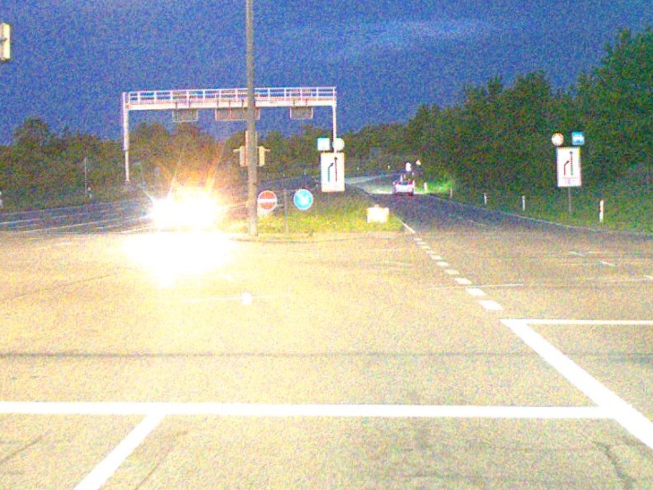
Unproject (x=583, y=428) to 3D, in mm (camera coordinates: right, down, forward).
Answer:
(1722, 1174, 9644)

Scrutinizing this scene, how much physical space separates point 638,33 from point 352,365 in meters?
64.5

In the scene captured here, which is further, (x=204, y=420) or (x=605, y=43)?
(x=605, y=43)

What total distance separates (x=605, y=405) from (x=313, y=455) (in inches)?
118

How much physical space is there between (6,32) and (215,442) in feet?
135

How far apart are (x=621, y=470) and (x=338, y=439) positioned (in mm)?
1859

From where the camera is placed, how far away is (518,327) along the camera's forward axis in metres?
17.2

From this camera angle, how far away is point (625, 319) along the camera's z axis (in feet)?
59.4

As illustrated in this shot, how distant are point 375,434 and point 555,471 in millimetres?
1618

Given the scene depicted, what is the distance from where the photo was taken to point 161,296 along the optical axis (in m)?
22.4

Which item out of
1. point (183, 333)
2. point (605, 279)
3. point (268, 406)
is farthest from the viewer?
point (605, 279)

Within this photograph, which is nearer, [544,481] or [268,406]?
[544,481]

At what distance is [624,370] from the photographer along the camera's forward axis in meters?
13.0

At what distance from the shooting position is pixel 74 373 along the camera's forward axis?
1268 centimetres

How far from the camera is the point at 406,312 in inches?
769

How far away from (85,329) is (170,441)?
7951 mm

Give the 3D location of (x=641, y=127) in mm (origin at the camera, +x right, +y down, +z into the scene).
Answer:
(16112, -5698, 73199)

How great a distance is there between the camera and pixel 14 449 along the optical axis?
904cm

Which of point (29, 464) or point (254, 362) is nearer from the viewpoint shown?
point (29, 464)

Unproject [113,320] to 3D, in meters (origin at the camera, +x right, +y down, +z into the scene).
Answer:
(-2.63, 0.88, 18.05)

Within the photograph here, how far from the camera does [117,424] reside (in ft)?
32.7

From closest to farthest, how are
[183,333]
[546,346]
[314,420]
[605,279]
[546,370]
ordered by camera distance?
[314,420]
[546,370]
[546,346]
[183,333]
[605,279]

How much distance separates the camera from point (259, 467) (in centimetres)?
850
